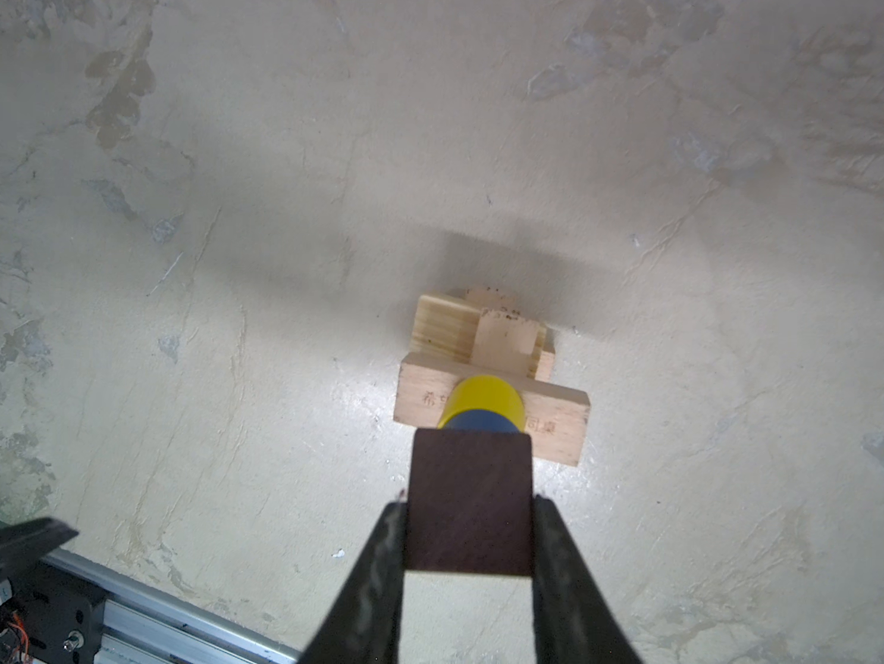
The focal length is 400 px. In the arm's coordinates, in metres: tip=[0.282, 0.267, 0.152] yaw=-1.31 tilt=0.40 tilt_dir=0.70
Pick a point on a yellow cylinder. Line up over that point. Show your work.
Yellow cylinder: pixel (486, 394)
Going straight down, the gripper lands at: (463, 531)
Offset right in the picture ≈ 0.000 m
Offset up in the picture ≈ 0.015 m
Picture right, in the arm's axes = (cos(yaw), sin(yaw)) = (cos(-1.31), sin(-1.31)) = (0.258, -0.966)
Picture up, in the arm's axes = (-sin(yaw), cos(yaw)) = (0.966, 0.258)
Move = offset right × picture right + offset up × picture up = 0.000 × (0.258, -0.966) + 0.015 × (0.966, 0.258) = (0.014, 0.004) m
New position = tip + move = (0.282, 0.267) + (0.014, 0.004) = (0.296, 0.271) m
Distance to move = √(0.014² + 0.004²) = 0.015 m
Lined up to begin with (within 0.02 m)? 0.015 < 0.02, so yes
